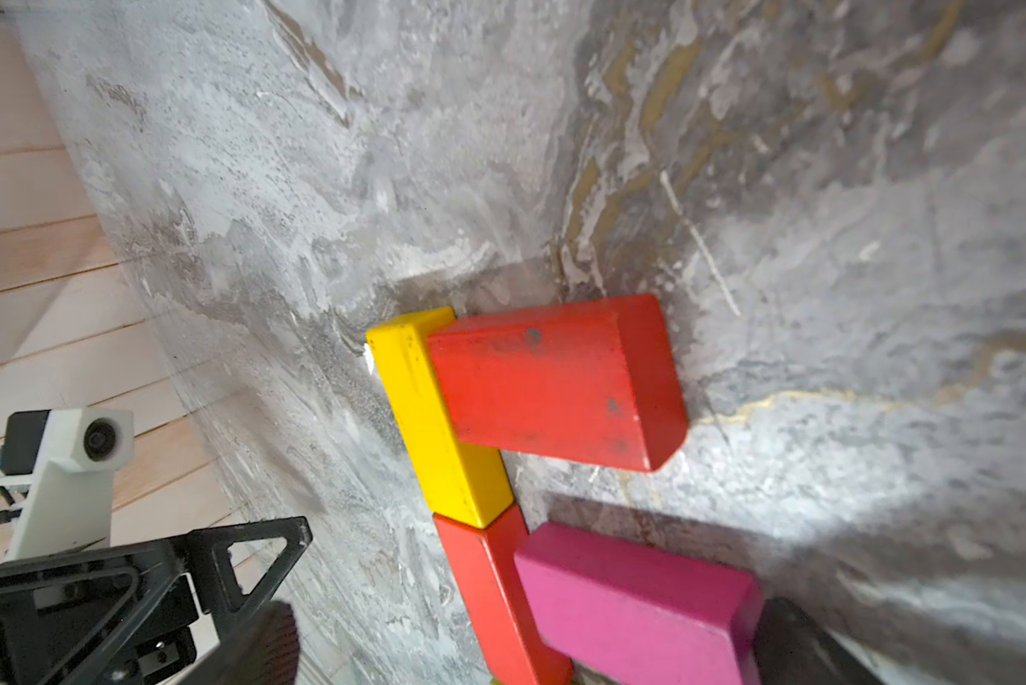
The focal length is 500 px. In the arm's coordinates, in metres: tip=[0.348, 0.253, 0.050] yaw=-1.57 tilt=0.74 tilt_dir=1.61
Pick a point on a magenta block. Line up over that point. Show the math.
Magenta block: at (633, 625)
Spot straight below the gripper: (641, 514)
Offset right in the image ≈ 0.009 m
Offset up in the image ≈ -0.014 m
Image right, in the arm's axes = (cos(yaw), sin(yaw)) = (cos(-1.57), sin(-1.57)) = (0.001, -1.000)
Image up, in the arm's axes = (-sin(yaw), cos(yaw)) = (1.000, 0.001)
Move = offset right × image right + offset up × image up = 0.009 × (0.001, -1.000) + (-0.014) × (1.000, 0.001) = (-0.014, -0.009) m
Target = tip + move = (0.348, 0.253) + (-0.014, -0.009) = (0.334, 0.244) m
Length of the move = √((-0.014)² + (-0.009)²) = 0.017 m
Lined up to begin with (within 0.02 m)? 0.017 < 0.02, so yes
